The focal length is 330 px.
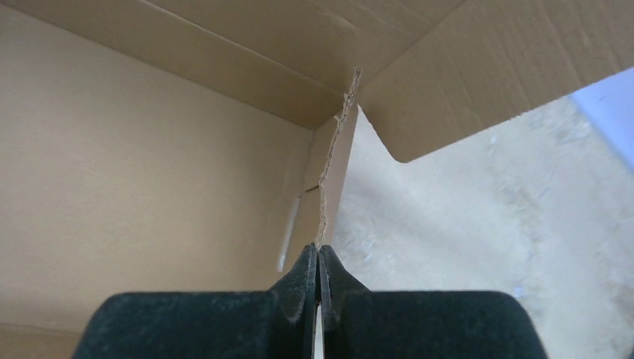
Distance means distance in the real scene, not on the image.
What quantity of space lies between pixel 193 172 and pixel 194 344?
0.23 metres

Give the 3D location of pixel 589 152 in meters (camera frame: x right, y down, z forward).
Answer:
(0.350, -0.040, 0.420)

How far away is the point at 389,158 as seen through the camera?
338mm

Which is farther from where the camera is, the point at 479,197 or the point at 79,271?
the point at 479,197

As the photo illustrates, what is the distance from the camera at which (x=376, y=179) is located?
329 millimetres

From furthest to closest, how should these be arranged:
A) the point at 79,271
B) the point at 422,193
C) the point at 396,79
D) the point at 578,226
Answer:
the point at 578,226 > the point at 422,193 > the point at 79,271 > the point at 396,79

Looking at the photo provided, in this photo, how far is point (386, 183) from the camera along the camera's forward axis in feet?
1.09

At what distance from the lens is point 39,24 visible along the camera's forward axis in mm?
226

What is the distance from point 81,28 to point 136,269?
0.567 feet

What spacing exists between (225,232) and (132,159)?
0.281 ft

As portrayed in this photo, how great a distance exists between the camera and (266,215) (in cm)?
25.7

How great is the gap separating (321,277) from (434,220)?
264 mm

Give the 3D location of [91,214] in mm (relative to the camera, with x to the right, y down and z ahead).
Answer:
(-158, 22, 220)

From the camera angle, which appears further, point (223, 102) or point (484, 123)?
point (223, 102)

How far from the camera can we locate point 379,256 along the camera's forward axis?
0.31 metres

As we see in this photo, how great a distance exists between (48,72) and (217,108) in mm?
115

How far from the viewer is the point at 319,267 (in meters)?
0.11

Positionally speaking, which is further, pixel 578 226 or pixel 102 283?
pixel 578 226

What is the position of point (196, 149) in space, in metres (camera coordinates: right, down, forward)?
(-0.098, -0.026, 0.252)

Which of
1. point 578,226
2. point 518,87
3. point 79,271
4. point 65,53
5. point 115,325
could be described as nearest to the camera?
point 115,325

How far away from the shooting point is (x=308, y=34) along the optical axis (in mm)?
179

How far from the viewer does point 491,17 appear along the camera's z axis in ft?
0.45

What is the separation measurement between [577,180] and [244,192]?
1.345 feet
